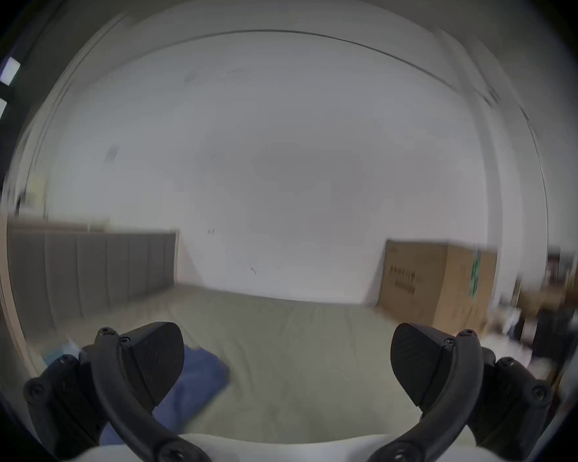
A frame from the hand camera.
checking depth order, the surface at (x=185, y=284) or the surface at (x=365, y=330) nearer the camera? The surface at (x=365, y=330).
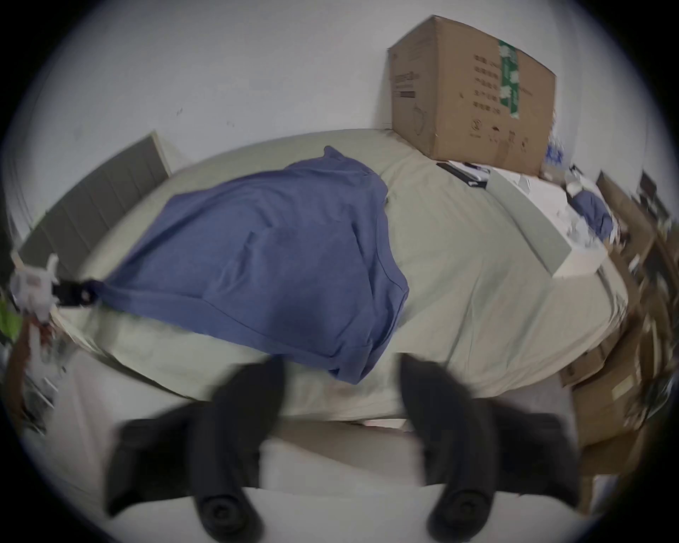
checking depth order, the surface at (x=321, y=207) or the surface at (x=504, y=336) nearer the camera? The surface at (x=504, y=336).
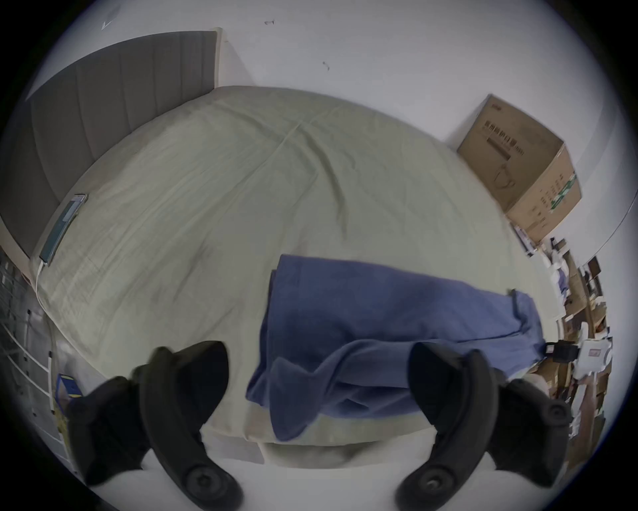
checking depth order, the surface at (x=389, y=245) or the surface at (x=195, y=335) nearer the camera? The surface at (x=195, y=335).
